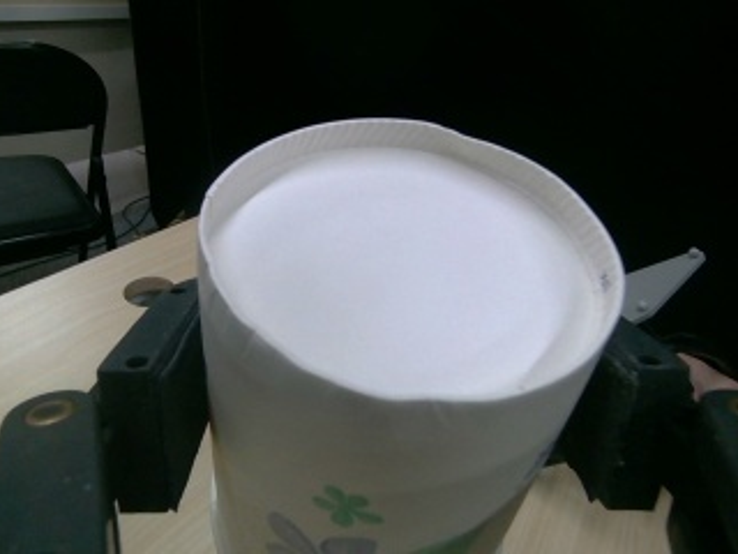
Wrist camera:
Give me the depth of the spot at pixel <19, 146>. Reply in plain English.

The camera is separated from the spot at pixel <19, 146> by 55.5 in.

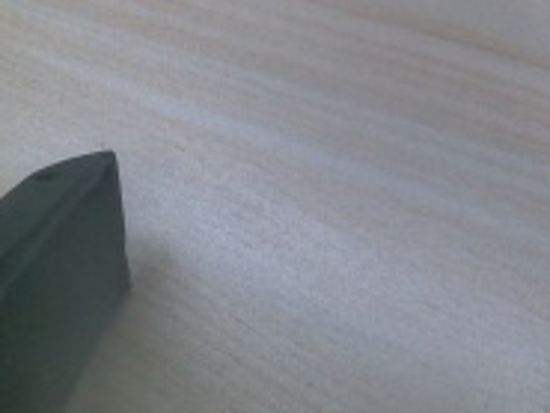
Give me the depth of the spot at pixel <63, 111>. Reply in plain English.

The camera is separated from the spot at pixel <63, 111> by 4.8 in.

